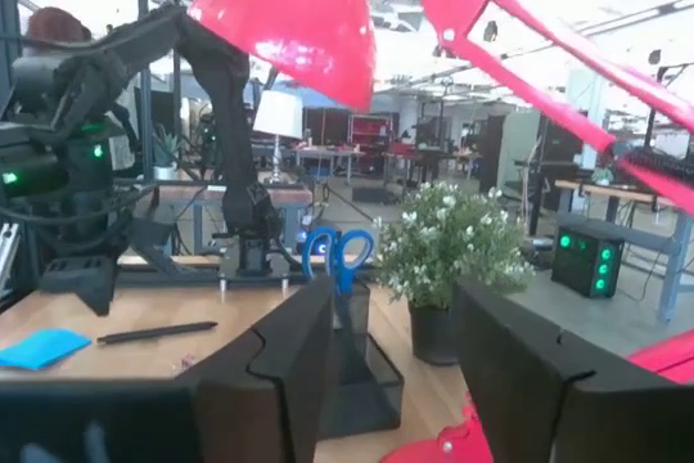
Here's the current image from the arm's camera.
Measured from the camera, the blue-handled scissors at pixel <325, 238> is 18.0 inches away.
The left/right gap between the gripper fingers and the blue-handled scissors at pixel <325, 238> measures 1.8 inches left.
